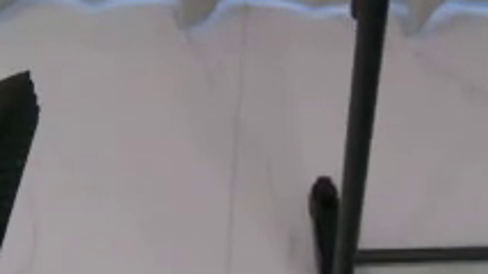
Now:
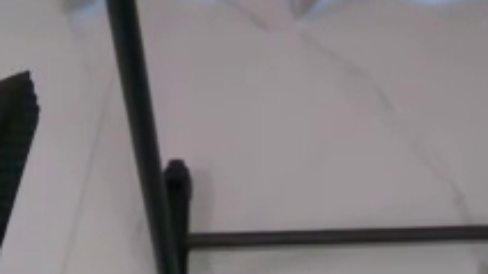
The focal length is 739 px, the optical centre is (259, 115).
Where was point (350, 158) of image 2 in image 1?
[484, 176]
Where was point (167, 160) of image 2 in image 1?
[316, 178]
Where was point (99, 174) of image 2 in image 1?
[243, 190]
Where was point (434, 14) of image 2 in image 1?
out of view
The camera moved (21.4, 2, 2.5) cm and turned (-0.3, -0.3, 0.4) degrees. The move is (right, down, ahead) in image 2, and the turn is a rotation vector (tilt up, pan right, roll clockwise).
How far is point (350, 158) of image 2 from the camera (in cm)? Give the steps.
Same point in image 1: (484, 176)
Lens distortion: small
Without the rotation = (484, 176) rotated by (0.3, 0.3, -0.4) degrees = (489, 171)
Disparity in x = 489 - 350 = 139 px
Pixels from centre = 489 - 259 = 230 px
Depth = (focal length · move right - pixels from centre · move ahead) / disparity = (739 · 21.4 - 230 · 2.5) / 139 = (15814.6 - 575) / 139 = 15239.6 / 139 = 109.6 cm
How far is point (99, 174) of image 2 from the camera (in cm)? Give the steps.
Same point in image 1: (243, 190)
Lens distortion: small
Without the rotation = (243, 190) rotated by (0.3, 0.3, -0.4) degrees = (247, 186)
Disparity in x = 247 - 99 = 148 px
Pixels from centre = 247 - 259 = -12 px
Depth = (focal length · move right - pixels from centre · move ahead) / disparity = (739 · 21.4 - (-12) · 2.5) / 148 = (15814.6 - (-30)) / 148 = 15844.6 / 148 = 107.1 cm
